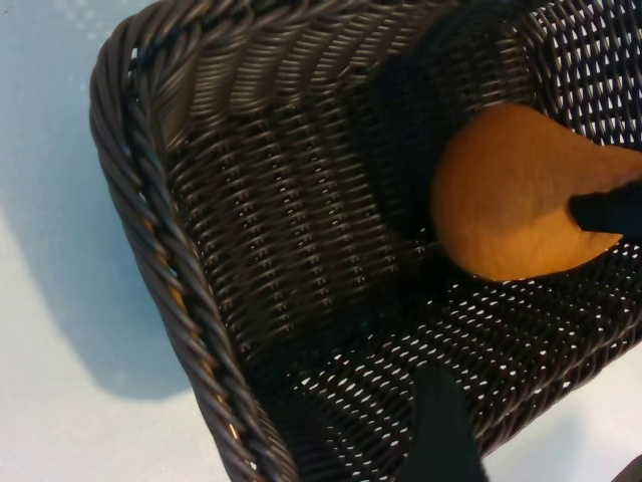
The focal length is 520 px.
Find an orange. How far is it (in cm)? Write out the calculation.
Location: (512, 201)
Opposite edges: (497, 280), (560, 125)
Apparent span = sqrt((560 - 497)**2 + (280 - 125)**2) = 167 px
Actual span ~ 5.6 cm
Distance = focal length * actual span / apparent span = 520 * 5.6 / 167 = 17.4 cm
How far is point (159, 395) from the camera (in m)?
0.18
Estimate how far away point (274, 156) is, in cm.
17.9
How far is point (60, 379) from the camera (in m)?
0.17
